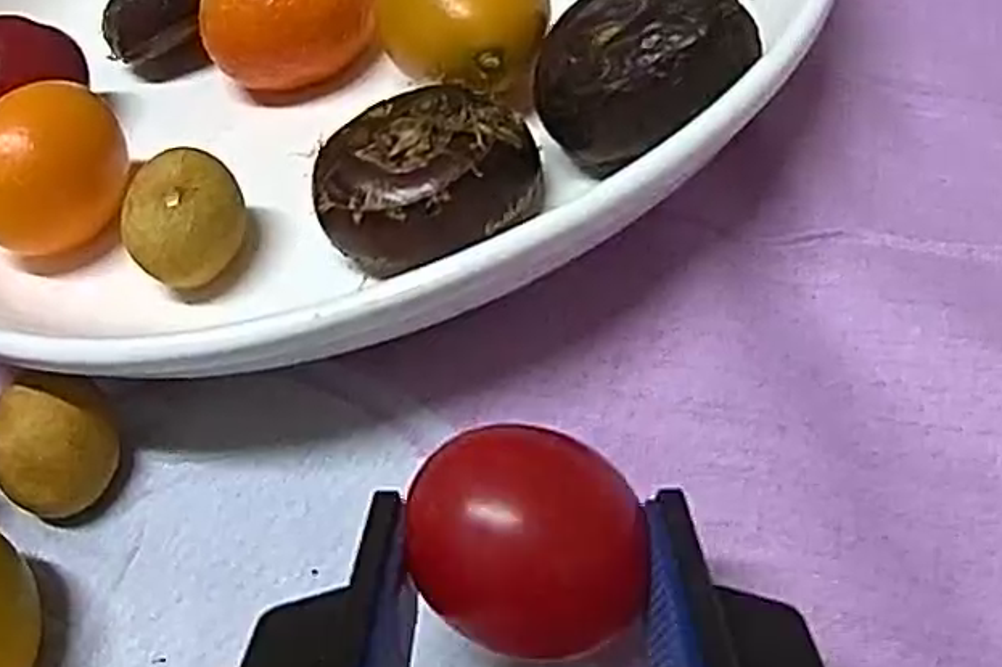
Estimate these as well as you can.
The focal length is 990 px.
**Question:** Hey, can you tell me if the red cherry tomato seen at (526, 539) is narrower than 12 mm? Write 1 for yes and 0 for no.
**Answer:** 0

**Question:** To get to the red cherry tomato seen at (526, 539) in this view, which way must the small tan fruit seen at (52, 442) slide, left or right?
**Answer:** Right

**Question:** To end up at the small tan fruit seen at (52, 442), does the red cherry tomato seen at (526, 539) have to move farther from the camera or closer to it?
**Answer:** Farther

